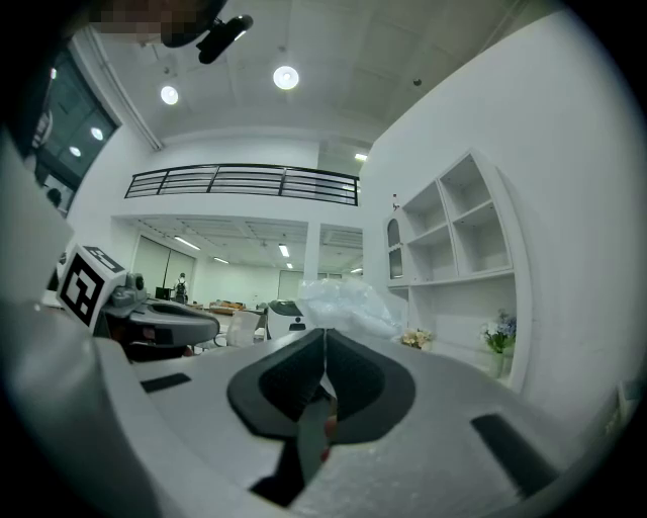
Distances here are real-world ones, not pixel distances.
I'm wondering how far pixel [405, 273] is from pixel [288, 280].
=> My estimate is 5.87 m.
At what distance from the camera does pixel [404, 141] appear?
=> Looks like 1.46 m.
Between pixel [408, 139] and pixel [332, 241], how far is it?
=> Best guess: 2.86 m.
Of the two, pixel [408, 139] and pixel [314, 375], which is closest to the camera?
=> Pixel [314, 375] is nearer the lens.
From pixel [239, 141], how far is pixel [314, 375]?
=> I get 4.99 m.
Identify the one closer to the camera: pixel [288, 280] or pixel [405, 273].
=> Pixel [405, 273] is closest.
